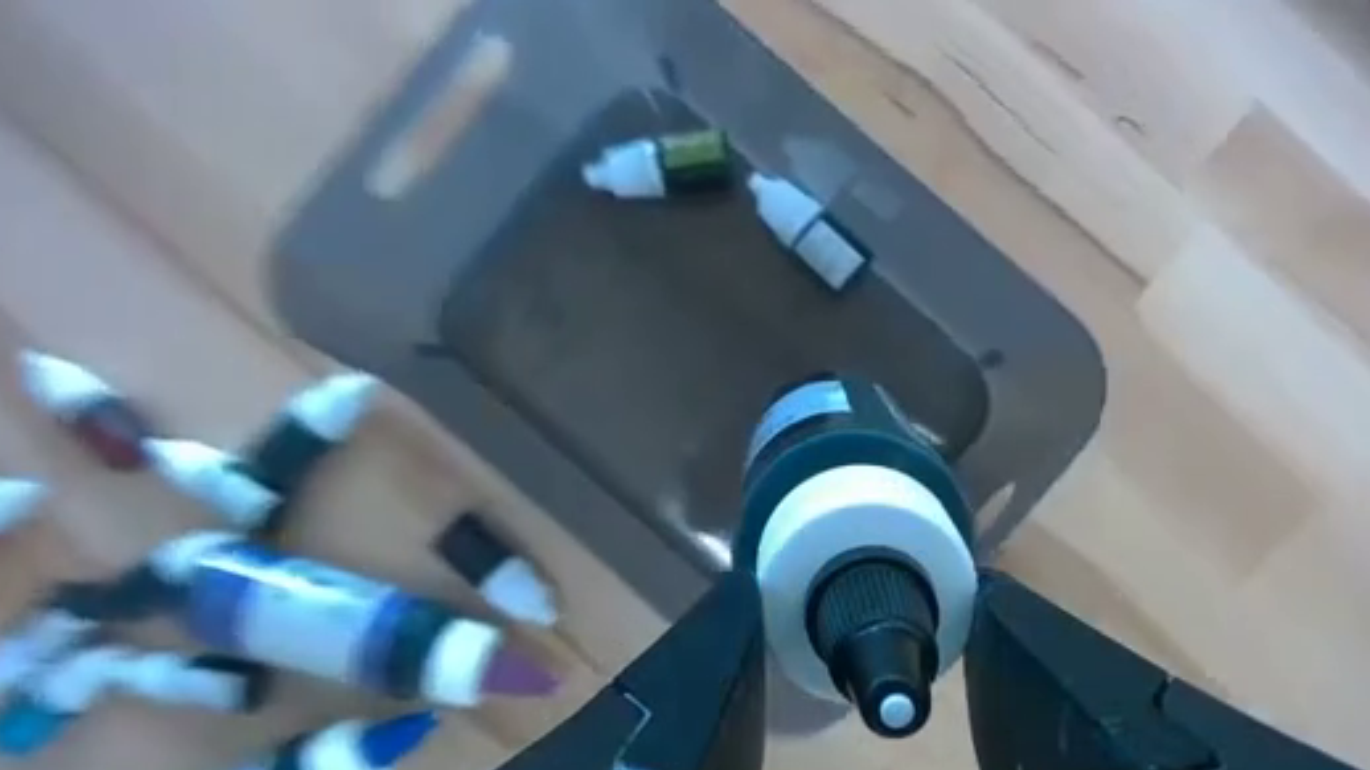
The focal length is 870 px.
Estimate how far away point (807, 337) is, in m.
0.30
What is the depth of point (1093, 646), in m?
0.08
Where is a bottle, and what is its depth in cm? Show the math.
Location: (284, 609)
Opposite edges: (162, 573), (546, 692)
Size in the image = √((546 - 162)² + (692 - 573)²) = 402 px
Actual size ≈ 13.8 cm
Depth = focal length · actual size / size in the image = 870 · 13.8 / 402 = 29.9 cm
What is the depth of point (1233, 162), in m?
0.30
